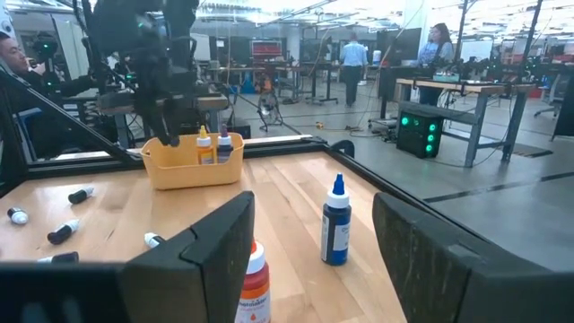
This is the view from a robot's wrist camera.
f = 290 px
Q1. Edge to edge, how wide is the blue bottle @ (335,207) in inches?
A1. 1.3 inches.

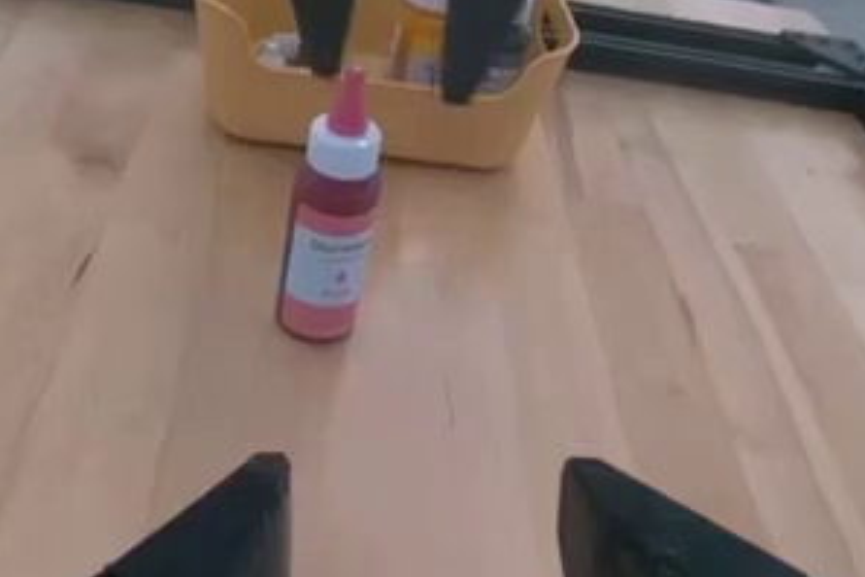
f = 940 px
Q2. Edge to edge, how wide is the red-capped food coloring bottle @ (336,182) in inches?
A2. 1.3 inches.

